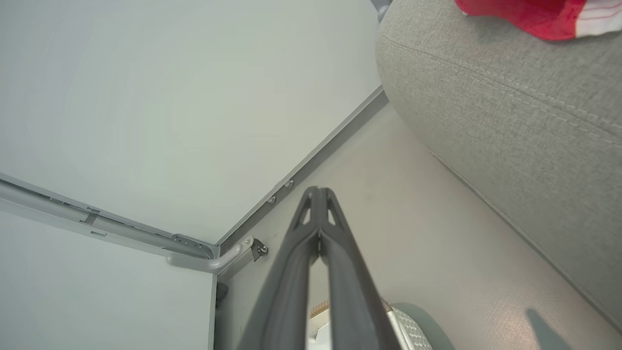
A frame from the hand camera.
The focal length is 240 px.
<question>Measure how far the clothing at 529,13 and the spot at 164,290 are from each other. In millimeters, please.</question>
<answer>approx. 890 mm</answer>
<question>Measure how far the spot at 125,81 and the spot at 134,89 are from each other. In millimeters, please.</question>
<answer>approx. 23 mm</answer>
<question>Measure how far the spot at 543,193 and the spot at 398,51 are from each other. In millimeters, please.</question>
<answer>approx. 218 mm</answer>
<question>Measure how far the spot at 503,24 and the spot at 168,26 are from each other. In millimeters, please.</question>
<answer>approx. 579 mm</answer>
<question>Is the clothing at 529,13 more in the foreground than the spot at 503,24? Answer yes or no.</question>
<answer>yes</answer>
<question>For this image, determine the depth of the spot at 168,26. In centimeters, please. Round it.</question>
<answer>approx. 49 cm</answer>
